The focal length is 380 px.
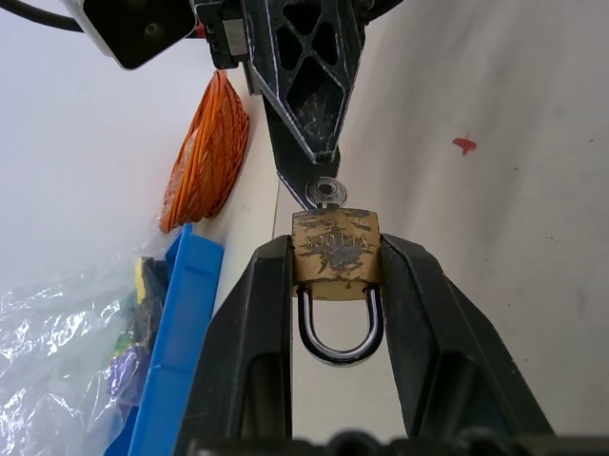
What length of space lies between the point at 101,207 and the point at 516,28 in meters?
0.65

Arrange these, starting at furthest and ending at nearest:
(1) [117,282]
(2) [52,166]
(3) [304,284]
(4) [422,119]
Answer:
(2) [52,166] > (1) [117,282] > (4) [422,119] > (3) [304,284]

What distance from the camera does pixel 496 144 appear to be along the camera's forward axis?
0.492 feet

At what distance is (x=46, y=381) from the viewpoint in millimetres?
447

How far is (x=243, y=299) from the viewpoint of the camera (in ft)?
0.23

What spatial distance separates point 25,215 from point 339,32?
0.67m

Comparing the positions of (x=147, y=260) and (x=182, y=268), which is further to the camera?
(x=147, y=260)

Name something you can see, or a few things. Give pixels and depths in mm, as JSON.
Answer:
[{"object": "brass padlock", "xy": [336, 247], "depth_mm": 91}, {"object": "key", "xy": [326, 191], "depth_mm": 104}]

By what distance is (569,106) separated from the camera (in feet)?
0.41

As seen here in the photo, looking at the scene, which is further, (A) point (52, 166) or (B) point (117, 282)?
(A) point (52, 166)

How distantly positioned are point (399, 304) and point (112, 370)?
1.545 ft

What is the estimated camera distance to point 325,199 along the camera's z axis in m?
0.10

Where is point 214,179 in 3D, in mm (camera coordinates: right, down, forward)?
(-122, -69, 510)

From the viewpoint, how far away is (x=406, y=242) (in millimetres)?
92

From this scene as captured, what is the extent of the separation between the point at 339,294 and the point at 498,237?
0.08 m

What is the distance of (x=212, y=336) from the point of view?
66 millimetres

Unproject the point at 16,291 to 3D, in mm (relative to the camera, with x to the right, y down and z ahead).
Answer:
(-388, 83, 500)

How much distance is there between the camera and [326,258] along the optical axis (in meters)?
0.09
